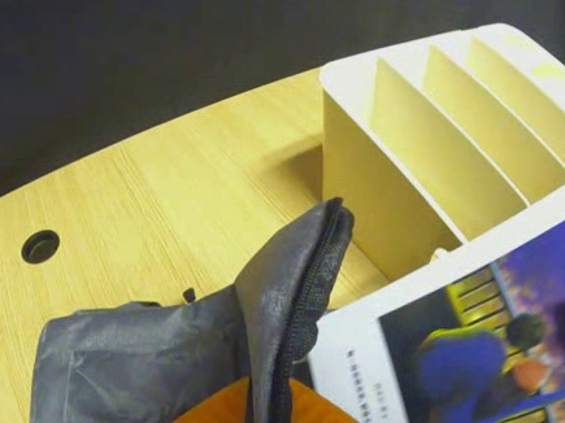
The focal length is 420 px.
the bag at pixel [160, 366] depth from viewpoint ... 32.9cm.
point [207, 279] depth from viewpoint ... 43.0cm.
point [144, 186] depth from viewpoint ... 52.9cm.
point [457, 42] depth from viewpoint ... 45.1cm.
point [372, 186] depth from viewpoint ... 37.3cm.
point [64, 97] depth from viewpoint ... 47.0cm.
